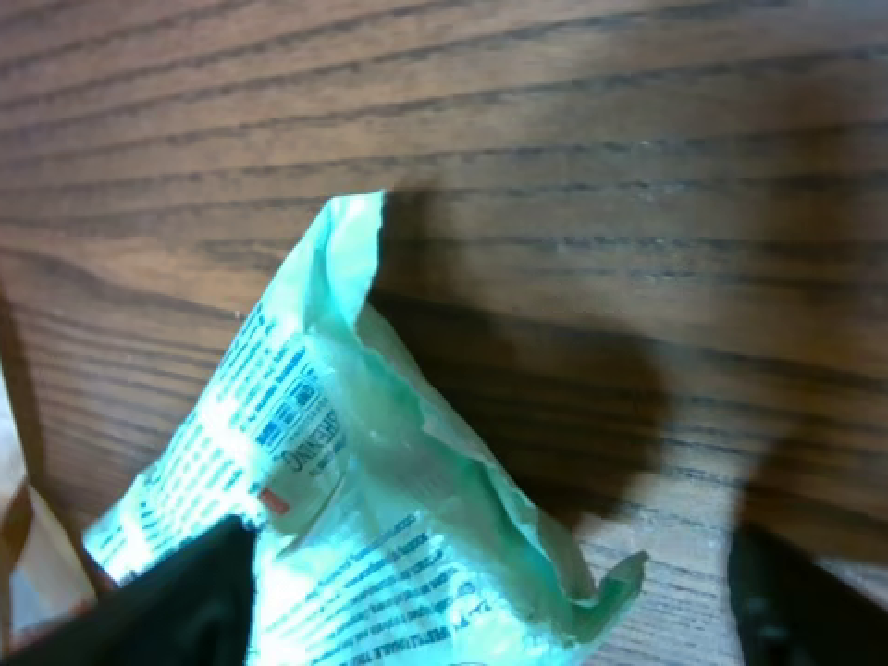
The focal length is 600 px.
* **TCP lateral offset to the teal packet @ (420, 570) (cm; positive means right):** -1.3
